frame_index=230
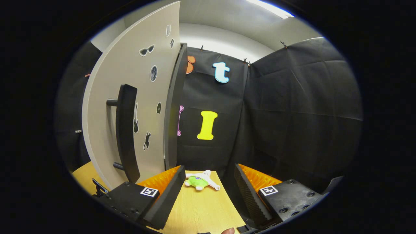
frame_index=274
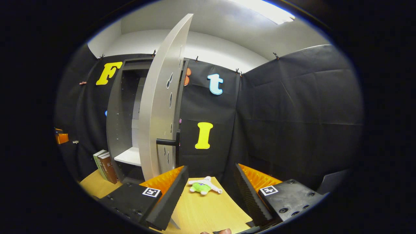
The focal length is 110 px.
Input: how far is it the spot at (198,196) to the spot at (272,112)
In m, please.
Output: 0.907 metres
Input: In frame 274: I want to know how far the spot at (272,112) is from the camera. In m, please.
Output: 0.725 metres
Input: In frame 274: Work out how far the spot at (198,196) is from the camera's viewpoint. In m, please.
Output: 0.542 metres
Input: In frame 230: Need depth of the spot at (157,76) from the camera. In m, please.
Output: 0.226 metres
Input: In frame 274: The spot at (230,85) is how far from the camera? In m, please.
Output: 1.167 metres
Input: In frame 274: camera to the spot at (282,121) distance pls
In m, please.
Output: 0.625 metres
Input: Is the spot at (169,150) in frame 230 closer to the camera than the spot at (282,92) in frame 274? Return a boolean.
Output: true
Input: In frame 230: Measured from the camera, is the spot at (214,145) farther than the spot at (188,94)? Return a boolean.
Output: true
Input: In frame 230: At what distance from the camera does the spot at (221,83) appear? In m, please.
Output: 0.983 metres
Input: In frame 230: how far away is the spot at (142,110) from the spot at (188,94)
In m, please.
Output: 0.731 metres
